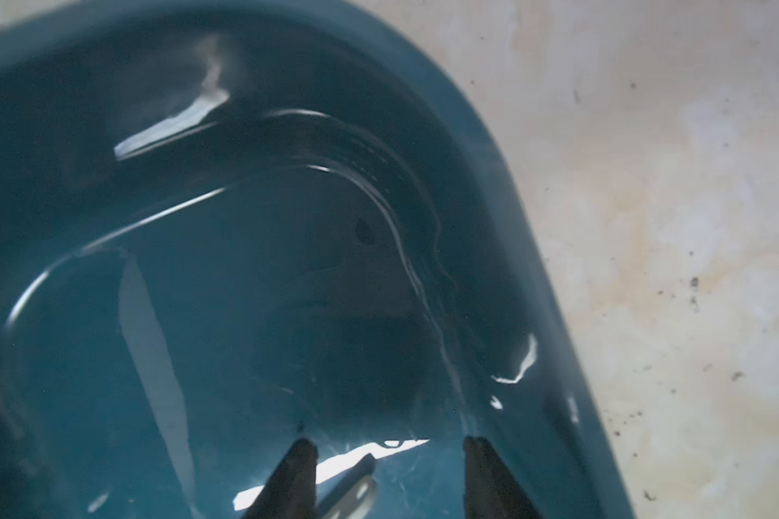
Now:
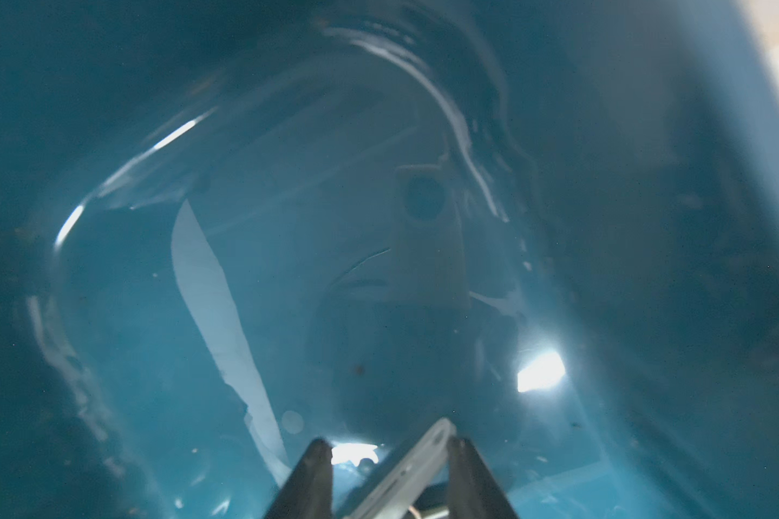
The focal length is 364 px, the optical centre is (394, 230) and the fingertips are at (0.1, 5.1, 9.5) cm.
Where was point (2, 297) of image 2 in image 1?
out of view
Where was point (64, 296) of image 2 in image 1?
[17, 352]
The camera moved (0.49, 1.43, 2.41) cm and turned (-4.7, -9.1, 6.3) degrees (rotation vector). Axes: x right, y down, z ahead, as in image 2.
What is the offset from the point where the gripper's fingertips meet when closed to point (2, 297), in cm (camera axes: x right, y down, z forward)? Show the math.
Same point in image 1: out of view, so can't triangulate
Estimated depth ≈ 9.3 cm
Right of the camera = (x - centre x) × depth / focal length = (2 - 394) × 9.3 / 364 = -10.0 cm
Down from the camera = (y - centre y) × depth / focal length = (297 - 230) × 9.3 / 364 = 1.7 cm
From the fingertips = (right, down, depth) - fingertips = (-10.0, 1.7, 9.3) - (0.1, 5.1, 9.5) = (-10.1, -3.4, -0.2) cm
Would closing now pinch that exact spot? no
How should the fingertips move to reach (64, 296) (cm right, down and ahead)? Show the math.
Same point in image 1: (17, 352)
Lens distortion: small
Corrected for the turn = (17, 352) rotated by (4.7, 9.1, -6.3) degrees = (139, 338)
Disparity in x = 139 - 64 = 75 px
Pixels from centre = 139 - 394 = -255 px
Depth = (focal length × move right - pixels from centre × move ahead) / disparity = (364 × 0.49 - (-255) × 2.41) / 75 = (178.36 - (-614.55)) / 75 = 792.91 / 75 = 10.6 cm
Right of the camera = (x - centre x) × depth / focal length = (64 - 394) × 10.6 / 364 = -9.6 cm
Down from the camera = (y - centre y) × depth / focal length = (296 - 230) × 10.6 / 364 = 1.9 cm
From the fingertips = (right, down, depth) - fingertips = (-9.6, 1.9, 10.6) - (0.1, 5.1, 9.5) = (-9.7, -3.2, 1.1) cm
Would closing now pinch that exact spot? no
